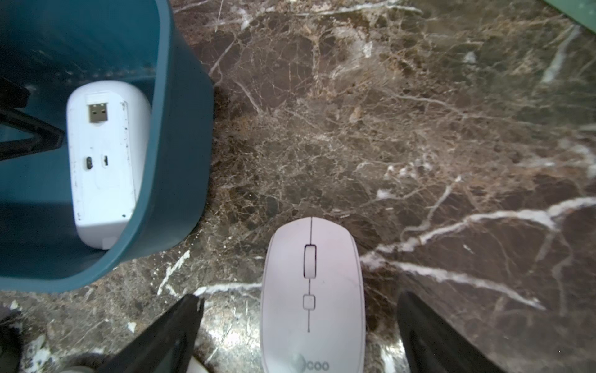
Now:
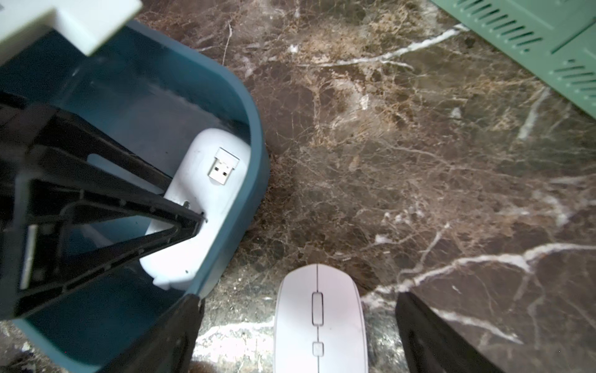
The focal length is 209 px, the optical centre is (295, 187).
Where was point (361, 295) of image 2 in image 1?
[360, 253]
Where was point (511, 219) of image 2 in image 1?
[533, 171]
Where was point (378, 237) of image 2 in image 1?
[380, 192]
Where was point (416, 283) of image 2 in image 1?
[422, 241]
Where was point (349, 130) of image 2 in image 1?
[350, 79]
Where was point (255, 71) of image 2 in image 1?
[252, 22]
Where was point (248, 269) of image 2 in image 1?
[239, 227]
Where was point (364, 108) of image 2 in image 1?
[367, 56]
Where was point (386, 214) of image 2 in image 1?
[389, 168]
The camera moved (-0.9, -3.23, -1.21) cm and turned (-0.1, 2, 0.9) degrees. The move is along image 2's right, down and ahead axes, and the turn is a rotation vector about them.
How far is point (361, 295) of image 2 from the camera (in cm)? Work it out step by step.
In image 1: (360, 253)
Lens distortion: small, but non-square pixels can throw off triangulation
Estimated depth ≈ 15.0 cm
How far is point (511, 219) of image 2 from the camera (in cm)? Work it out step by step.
In image 1: (533, 171)
Lens distortion: small
With the camera's turn undone = (533, 171) rotated by (0.1, -2, -0.9) degrees = (517, 168)
Parallax in y = 168 - 219 = -51 px
Pixels from centre = 168 - 187 = -19 px
Depth = (focal length * move down - pixels from centre * move ahead) / parallax = (209 * (-3.23) - (-19) * (-1.21)) / (-51) = (-675.07 - 22.99) / (-51) = -698.06 / (-51) = 13.7 cm
